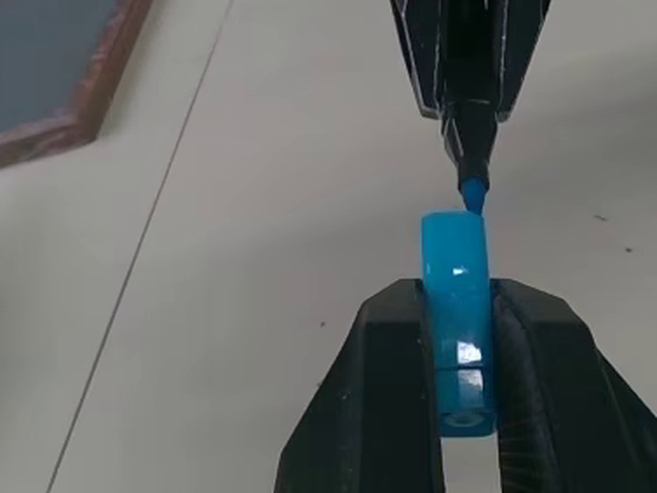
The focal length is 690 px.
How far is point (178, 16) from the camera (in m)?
0.49
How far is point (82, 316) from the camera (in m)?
0.30
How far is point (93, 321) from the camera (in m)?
0.29
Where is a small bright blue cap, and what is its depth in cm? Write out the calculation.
Pixel: (459, 297)
Endpoints: (450, 211), (469, 436)
Size in the image = √((469 - 450)² + (436 - 211)²) = 226 px
True size ≈ 3.2 cm
Depth = focal length · true size / size in the image = 690 · 3.2 / 226 = 9.8 cm
